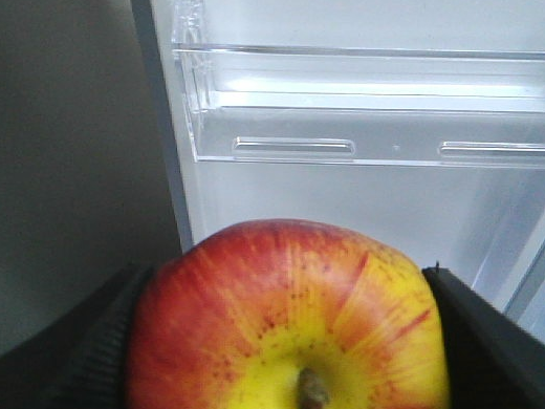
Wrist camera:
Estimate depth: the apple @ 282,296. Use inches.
about 3.7 inches
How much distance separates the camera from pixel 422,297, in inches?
about 4.0 inches
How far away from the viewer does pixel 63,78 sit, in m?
about 1.867 meters
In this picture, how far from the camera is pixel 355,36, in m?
about 0.364 meters
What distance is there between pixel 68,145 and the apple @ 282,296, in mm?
about 1722 millimeters
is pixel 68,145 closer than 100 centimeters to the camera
no
